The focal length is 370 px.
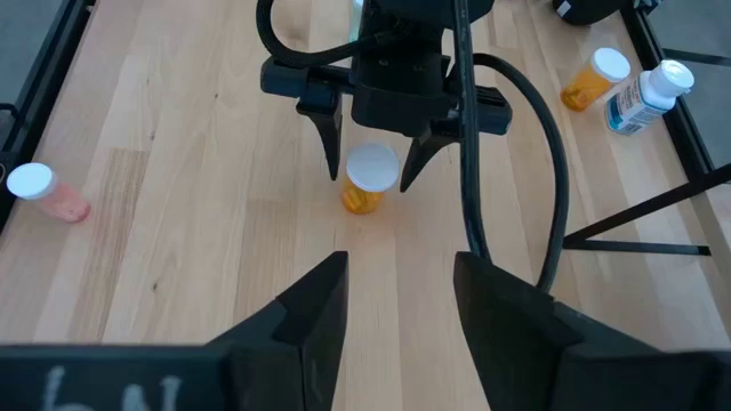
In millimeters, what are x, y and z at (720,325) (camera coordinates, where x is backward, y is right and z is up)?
(-381, 370, -128)

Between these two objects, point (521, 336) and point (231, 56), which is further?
point (231, 56)

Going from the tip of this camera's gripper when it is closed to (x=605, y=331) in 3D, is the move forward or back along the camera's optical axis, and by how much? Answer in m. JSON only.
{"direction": "back", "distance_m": 0.049}

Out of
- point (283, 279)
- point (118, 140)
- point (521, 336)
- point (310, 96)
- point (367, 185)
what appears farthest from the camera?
point (118, 140)

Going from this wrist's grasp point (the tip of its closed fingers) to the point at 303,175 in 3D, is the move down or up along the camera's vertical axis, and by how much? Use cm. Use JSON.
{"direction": "up", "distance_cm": 4.7}

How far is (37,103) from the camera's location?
346 millimetres

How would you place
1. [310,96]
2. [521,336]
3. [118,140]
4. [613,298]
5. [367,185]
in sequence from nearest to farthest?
[521,336]
[310,96]
[367,185]
[118,140]
[613,298]

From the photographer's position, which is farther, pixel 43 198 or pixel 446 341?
pixel 446 341

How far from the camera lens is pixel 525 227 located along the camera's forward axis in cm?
38.9

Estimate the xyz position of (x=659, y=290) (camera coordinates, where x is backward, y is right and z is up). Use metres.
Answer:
(-0.386, 0.312, -0.092)

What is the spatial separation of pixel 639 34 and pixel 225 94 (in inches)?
23.56

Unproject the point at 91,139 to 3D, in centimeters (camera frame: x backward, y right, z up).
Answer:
(-34.5, -25.9, 6.0)

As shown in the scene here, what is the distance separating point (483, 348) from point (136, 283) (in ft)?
1.02

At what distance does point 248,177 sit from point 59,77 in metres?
0.22

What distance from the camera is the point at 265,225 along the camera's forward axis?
34.1 cm

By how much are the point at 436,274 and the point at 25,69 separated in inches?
17.67

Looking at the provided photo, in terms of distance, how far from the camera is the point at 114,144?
34.6cm

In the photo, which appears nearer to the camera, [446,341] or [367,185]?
[367,185]

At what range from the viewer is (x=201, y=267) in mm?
316

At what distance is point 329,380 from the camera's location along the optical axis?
3.08 inches

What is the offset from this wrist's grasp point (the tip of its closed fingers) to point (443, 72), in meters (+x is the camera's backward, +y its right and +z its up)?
(-0.111, 0.036, 0.097)

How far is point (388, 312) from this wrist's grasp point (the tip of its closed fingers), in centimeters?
23.4

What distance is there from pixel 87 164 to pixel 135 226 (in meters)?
0.08

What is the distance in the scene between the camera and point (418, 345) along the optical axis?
1.056 feet

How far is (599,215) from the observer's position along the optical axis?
1.353 feet

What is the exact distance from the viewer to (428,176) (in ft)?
1.29

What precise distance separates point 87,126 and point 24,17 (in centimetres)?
15.5
